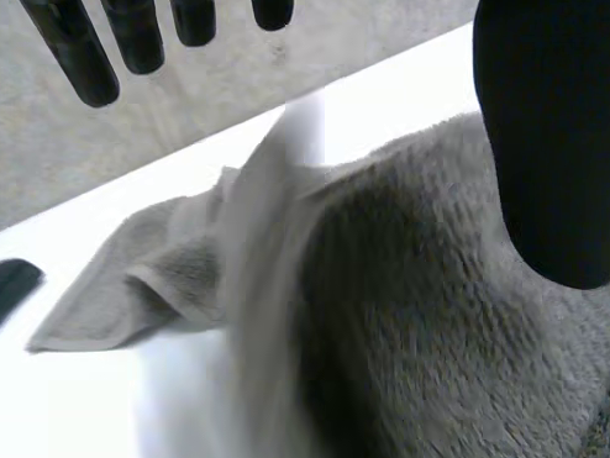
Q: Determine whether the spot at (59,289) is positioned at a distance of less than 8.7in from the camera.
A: No
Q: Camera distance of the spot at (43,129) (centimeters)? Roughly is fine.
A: 60
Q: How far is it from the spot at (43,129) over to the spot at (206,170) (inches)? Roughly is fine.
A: 9
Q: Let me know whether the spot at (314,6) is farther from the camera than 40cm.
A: Yes
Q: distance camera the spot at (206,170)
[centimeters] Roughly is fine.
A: 55
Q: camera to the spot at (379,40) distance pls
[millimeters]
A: 801
